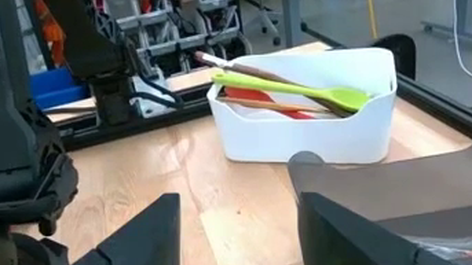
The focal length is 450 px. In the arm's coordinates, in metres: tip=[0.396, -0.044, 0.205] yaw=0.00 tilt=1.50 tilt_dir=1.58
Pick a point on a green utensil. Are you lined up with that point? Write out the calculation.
Green utensil: at (350, 98)
Where the gripper would land if lowered straight down: below the image
Offset right in the image: about 0.145 m
Offset up in the image: about 0.396 m
Image right, in the arm's axes = (cos(yaw), sin(yaw)) = (cos(0.00), sin(0.00)) = (1.000, 0.000)
Image up, in the arm's axes = (-sin(yaw), cos(yaw)) = (0.000, 1.000)
Move = offset right * image right + offset up * image up = 0.145 * (1.000, 0.000) + 0.396 * (0.000, 1.000) = (0.145, 0.396) m
Target = tip + move = (0.396, -0.044) + (0.145, 0.396) = (0.541, 0.352) m
Distance to move = sqrt(0.145^2 + 0.396^2) = 0.422 m
Lined up (within 0.02 m)? 0.422 >= 0.02, so no
